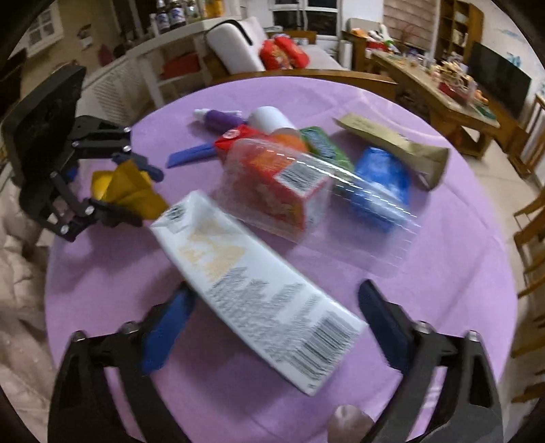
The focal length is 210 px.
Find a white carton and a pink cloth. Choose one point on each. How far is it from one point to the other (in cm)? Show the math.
White carton: pixel (282, 316), depth ≈ 8.5 cm
Pink cloth: pixel (451, 246), depth ≈ 13.1 cm
Gap across the image ≈ 14.8 cm
Depth gap = 13.1 - 8.5 = 4.6 cm
Total distance = sqrt(gap across the image^2 + depth gap^2) = sqrt(14.8^2 + 4.6^2) = 15.5 cm
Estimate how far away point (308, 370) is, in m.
0.073
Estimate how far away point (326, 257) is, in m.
0.144
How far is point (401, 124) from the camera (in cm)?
21.8
